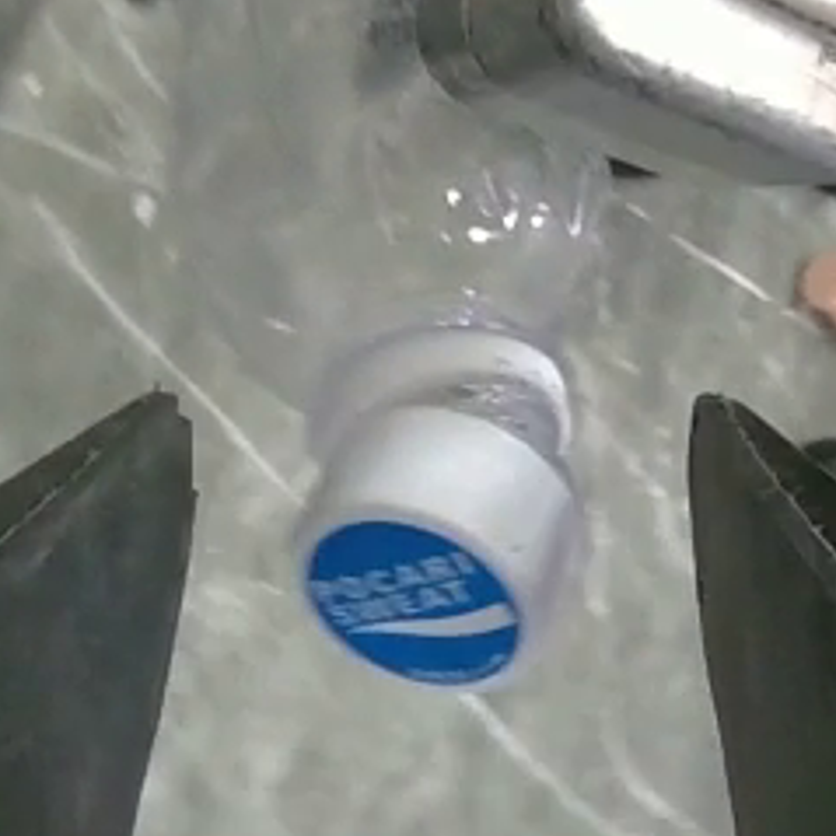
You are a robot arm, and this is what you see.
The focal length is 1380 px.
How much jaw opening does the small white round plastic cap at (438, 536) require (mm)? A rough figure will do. 28 millimeters
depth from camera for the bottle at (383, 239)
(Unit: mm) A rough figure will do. 168 millimeters
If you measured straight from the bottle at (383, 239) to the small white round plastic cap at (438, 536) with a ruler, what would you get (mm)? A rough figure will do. 41 millimeters
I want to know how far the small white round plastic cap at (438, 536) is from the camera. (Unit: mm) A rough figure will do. 142 millimeters
